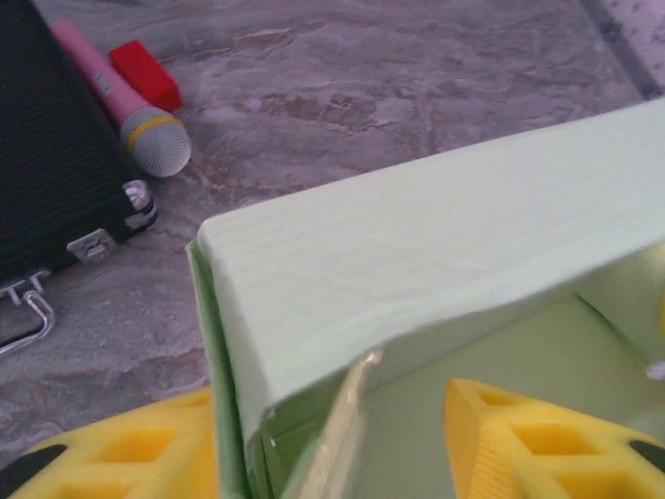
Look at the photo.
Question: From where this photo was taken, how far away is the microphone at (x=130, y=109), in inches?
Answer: about 13.0 in

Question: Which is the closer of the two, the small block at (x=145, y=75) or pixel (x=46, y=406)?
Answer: pixel (x=46, y=406)

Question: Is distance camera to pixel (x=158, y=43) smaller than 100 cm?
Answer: yes

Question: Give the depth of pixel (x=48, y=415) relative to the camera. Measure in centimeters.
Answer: about 28.6 cm

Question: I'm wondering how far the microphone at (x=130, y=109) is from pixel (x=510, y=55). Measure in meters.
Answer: about 0.445 m

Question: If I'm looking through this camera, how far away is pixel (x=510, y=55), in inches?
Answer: about 20.0 in

